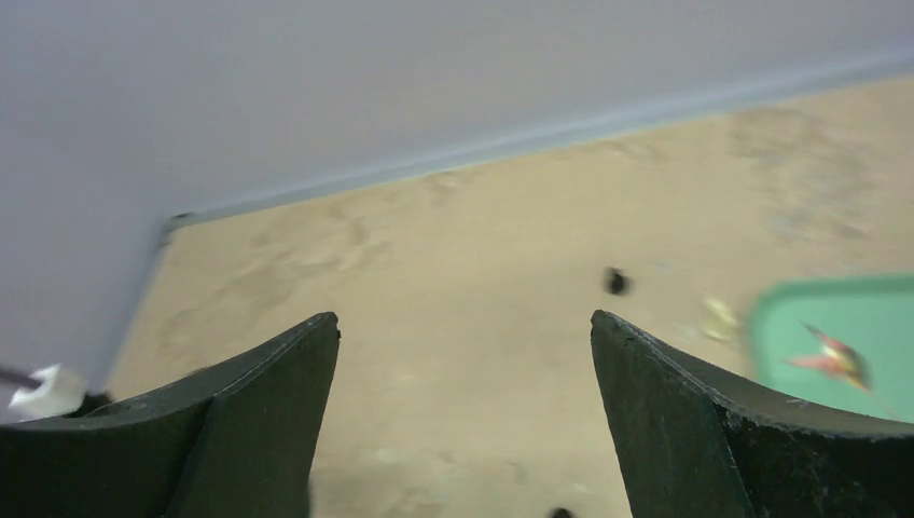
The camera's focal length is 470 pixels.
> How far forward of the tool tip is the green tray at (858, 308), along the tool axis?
Looks like 0.146m.
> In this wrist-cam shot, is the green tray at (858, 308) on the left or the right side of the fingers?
Easy: right.
